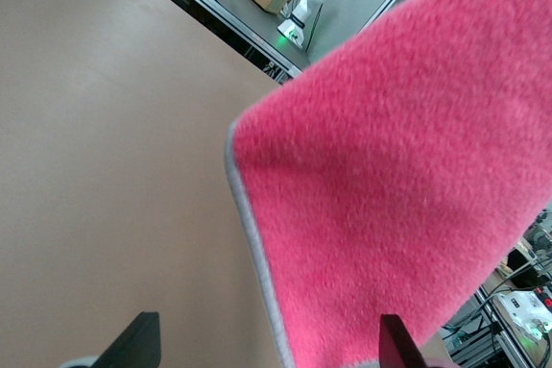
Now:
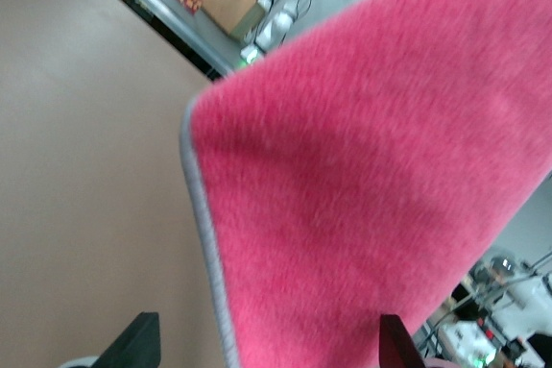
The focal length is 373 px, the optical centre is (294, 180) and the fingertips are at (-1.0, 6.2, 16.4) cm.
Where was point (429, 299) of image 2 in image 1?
[460, 289]
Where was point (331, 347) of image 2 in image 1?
[370, 332]
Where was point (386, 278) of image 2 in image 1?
[417, 271]
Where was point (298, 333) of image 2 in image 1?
[339, 320]
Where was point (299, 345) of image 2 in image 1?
[341, 330]
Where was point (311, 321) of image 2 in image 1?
[350, 310]
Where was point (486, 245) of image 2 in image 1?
[516, 237]
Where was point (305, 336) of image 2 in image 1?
[346, 323]
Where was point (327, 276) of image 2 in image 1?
[362, 270]
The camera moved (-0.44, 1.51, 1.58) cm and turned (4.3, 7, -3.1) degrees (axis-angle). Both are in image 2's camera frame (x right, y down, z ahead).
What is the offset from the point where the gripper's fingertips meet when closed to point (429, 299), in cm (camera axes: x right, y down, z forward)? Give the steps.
In image 1: (460, 289)
Lens distortion: small
Corrected for the turn = (460, 289) rotated by (-4.3, -7, 3.1) degrees = (405, 322)
Disparity in x = 405 - 429 = -24 px
Pixels from centre = 405 - 294 = 111 px
Depth = (focal length · move right - pixels from centre · move ahead) / disparity = (373 · (-0.44) - 111 · 1.58) / (-24) = (-164.12 - 175.38) / (-24) = -339.5 / (-24) = 14.1 cm
Right of the camera = (x - centre x) · depth / focal length = (429 - 294) · 14.1 / 373 = 5.1 cm
Down from the camera = (y - centre y) · depth / focal length = (299 - 180) · 14.1 / 373 = 4.5 cm
Offset = (right, down, depth) - fingertips = (5.1, 4.5, 14.1) - (-1.0, 6.2, 16.4) = (6.1, -1.7, -2.3) cm
Between the fingers? no
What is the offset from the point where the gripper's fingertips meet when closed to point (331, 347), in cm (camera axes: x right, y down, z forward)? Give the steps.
In image 1: (370, 332)
Lens distortion: small
Corrected for the turn = (370, 332) rotated by (-4.3, -7, 3.1) degrees = (316, 366)
Disparity in y = 366 - 347 = 19 px
Pixels from centre = 366 - 180 = 186 px
Depth = (focal length · move down - pixels from centre · move ahead) / disparity = (373 · 1.51 - 186 · 1.58) / 19 = (563.23 - 293.88) / 19 = 269.35 / 19 = 14.2 cm
Right of the camera = (x - centre x) · depth / focal length = (331 - 294) · 14.2 / 373 = 1.4 cm
Down from the camera = (y - centre y) · depth / focal length = (347 - 180) · 14.2 / 373 = 6.4 cm
Offset = (right, down, depth) - fingertips = (1.4, 6.4, 14.2) - (-1.0, 6.2, 16.4) = (2.4, 0.2, -2.2) cm
Between the fingers? maybe
